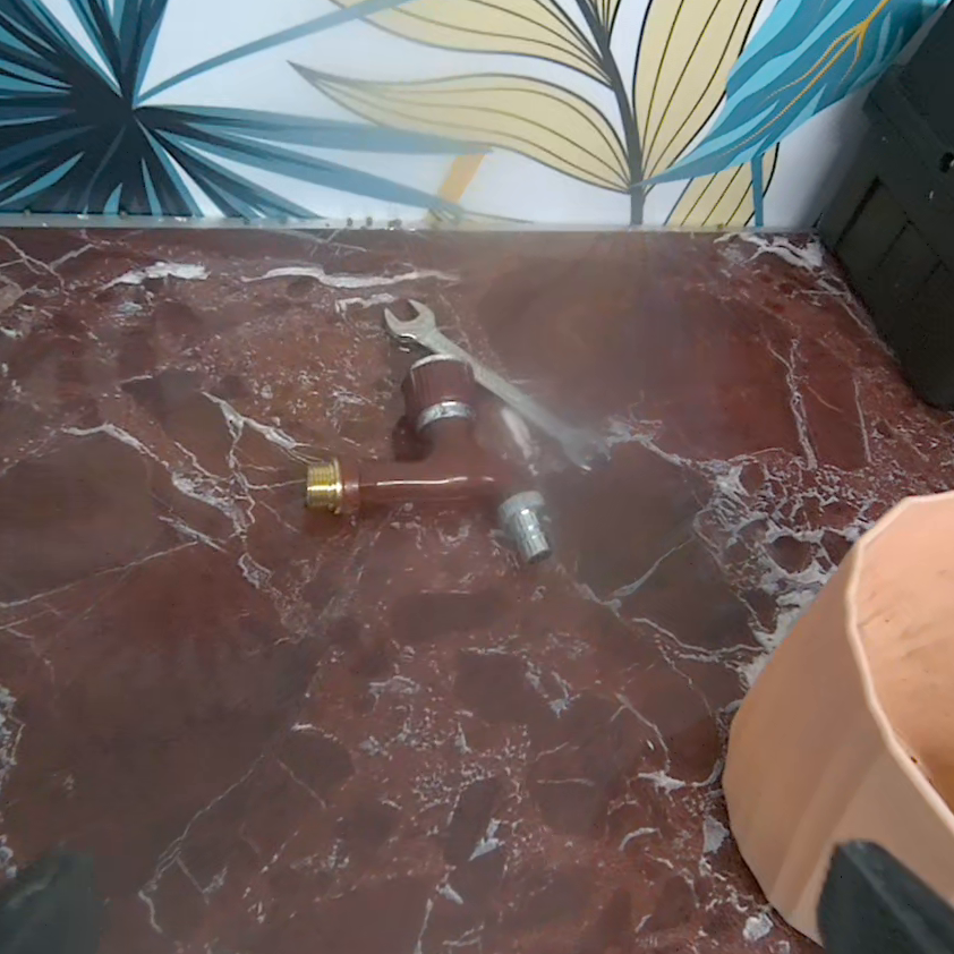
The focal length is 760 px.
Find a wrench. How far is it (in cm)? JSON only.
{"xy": [416, 331], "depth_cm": 43.4}
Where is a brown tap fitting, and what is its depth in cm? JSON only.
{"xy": [461, 473], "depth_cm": 36.3}
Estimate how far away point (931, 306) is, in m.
0.477
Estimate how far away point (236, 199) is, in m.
0.495
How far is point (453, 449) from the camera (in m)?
0.367
